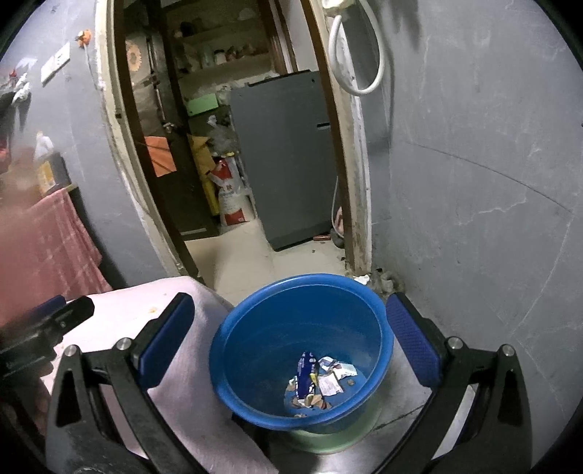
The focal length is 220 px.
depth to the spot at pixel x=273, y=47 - 1349 millimeters
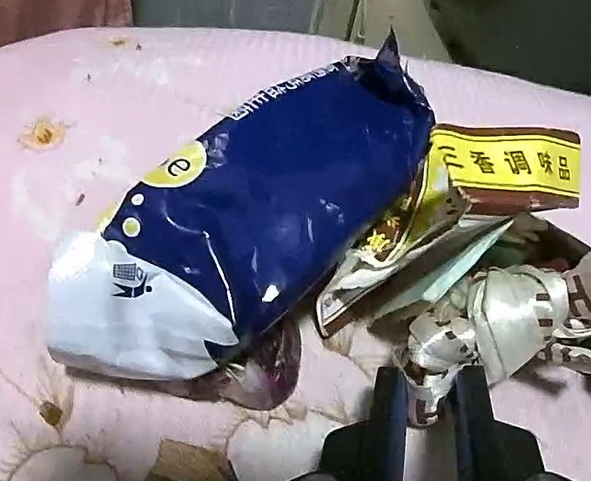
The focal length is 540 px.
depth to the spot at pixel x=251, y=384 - 117 millimeters
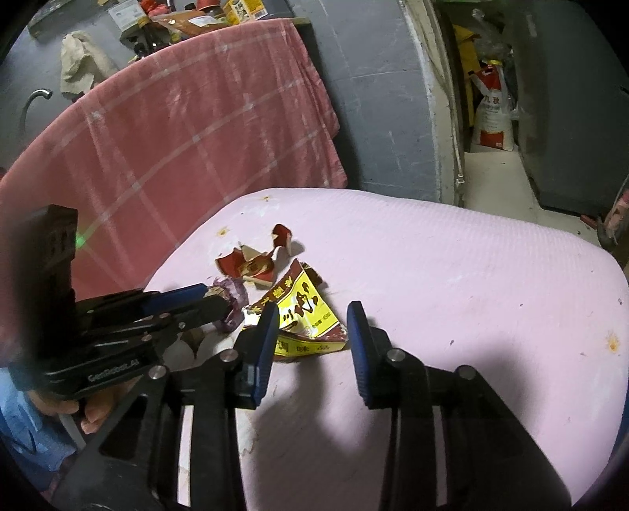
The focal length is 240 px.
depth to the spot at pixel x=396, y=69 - 362 millimeters
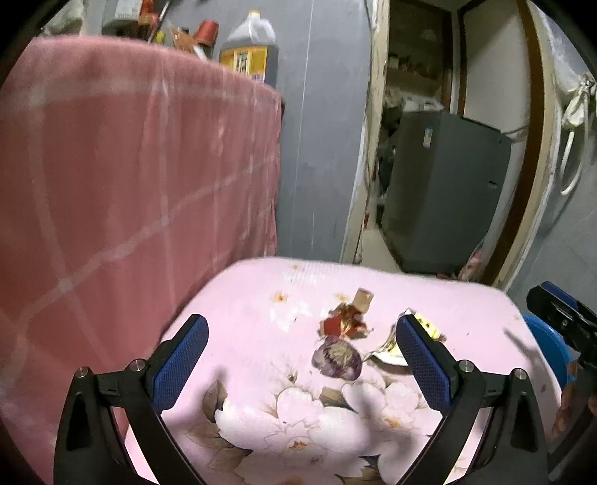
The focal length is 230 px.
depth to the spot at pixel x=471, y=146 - 738 millimeters
